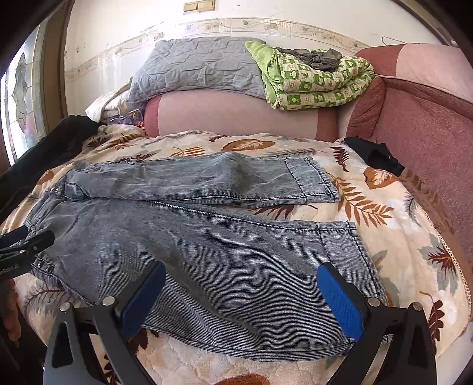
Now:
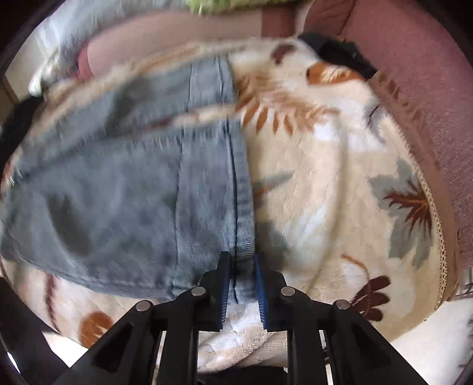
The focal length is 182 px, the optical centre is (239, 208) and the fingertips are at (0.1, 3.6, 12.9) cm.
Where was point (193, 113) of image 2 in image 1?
[311, 206]
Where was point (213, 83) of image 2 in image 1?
[319, 184]
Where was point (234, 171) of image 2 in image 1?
[365, 260]
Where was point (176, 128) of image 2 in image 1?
[312, 223]
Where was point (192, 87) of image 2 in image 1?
[301, 183]
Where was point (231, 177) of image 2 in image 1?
[365, 265]
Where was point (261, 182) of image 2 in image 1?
[373, 258]
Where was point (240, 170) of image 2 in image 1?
[368, 260]
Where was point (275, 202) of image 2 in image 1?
[384, 268]
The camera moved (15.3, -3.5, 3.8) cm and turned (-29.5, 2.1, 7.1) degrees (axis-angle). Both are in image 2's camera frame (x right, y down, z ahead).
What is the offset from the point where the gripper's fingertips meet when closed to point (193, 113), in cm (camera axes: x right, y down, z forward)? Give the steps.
Match in image 1: (311, 206)
Lens distortion: too large to triangulate
Estimated depth ~ 19.8 cm
Right of the camera ~ -5.7 cm
Down from the camera ~ -11.8 cm
From the fingertips = (right, down, depth) - fingertips = (-5.7, -11.8, 19.8) - (0.1, 3.6, 12.9) = (-5.8, -15.4, 6.9) cm
Between the fingers? no
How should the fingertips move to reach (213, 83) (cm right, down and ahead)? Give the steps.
Match in image 1: (319, 184)
Lens distortion: too large to triangulate
Estimated depth ~ 21.0 cm
Right of the camera ~ -3.7 cm
Down from the camera ~ -17.6 cm
From the fingertips = (right, down, depth) - fingertips = (-3.7, -17.6, 21.0) - (0.1, 3.6, 12.9) = (-3.8, -21.2, 8.1) cm
Between the fingers? no
